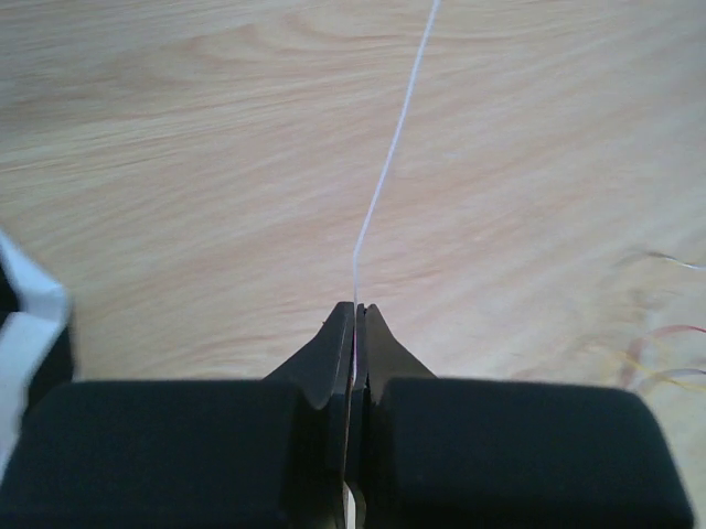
depth from camera for point 522,77
Round it. 0.31 meters
Which one is more distant from the lens: point 646,367 or point 157,395? Point 646,367
Straight-line distance, point 157,395 to point 175,97? Round it. 0.23 meters
Give me the depth of point 632,60. Round it. 0.35 meters
Check if point 414,107 is closer to camera than point 175,97. Yes or no? No
In this picture, how far from the camera is point 323,381? Round it. 0.08 meters
